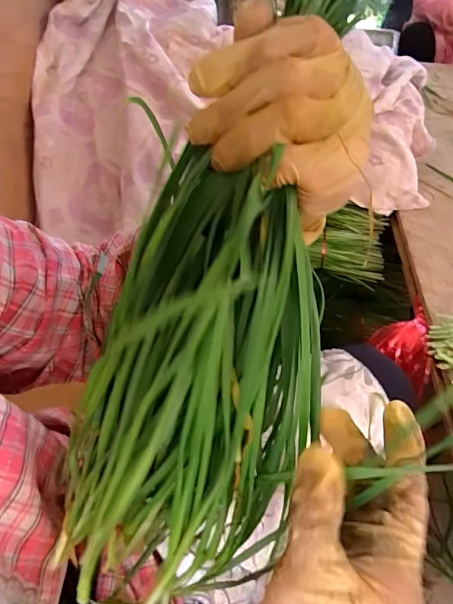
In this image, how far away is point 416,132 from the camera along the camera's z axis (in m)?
0.683

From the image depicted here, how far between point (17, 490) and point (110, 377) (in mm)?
82

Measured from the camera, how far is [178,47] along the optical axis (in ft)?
2.366

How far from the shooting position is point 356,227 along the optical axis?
755mm

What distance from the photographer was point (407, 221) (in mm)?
673

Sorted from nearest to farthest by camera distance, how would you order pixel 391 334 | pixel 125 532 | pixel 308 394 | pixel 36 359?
pixel 308 394 < pixel 125 532 < pixel 36 359 < pixel 391 334

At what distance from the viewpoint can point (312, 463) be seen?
7.56 inches

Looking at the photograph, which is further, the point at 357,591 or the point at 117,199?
the point at 117,199

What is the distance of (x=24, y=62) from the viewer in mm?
670

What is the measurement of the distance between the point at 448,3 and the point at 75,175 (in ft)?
4.803

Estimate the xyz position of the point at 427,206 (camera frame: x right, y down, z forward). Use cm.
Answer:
(36.6, -17.8, 69.2)

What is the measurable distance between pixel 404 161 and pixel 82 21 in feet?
2.192

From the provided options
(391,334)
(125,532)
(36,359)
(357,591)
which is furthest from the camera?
(391,334)

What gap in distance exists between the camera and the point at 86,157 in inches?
29.61

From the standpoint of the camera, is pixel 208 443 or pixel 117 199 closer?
pixel 208 443

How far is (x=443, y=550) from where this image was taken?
0.685 metres

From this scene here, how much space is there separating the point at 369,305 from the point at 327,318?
0.094 meters

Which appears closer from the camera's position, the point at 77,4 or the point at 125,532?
the point at 125,532

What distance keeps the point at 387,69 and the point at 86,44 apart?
560 mm

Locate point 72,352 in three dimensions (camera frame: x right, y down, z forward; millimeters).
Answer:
(-117, 35, 320)

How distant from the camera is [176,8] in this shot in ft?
2.477

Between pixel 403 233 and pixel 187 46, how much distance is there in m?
0.528

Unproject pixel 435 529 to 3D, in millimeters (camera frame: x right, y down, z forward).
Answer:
(360, 380, 709)
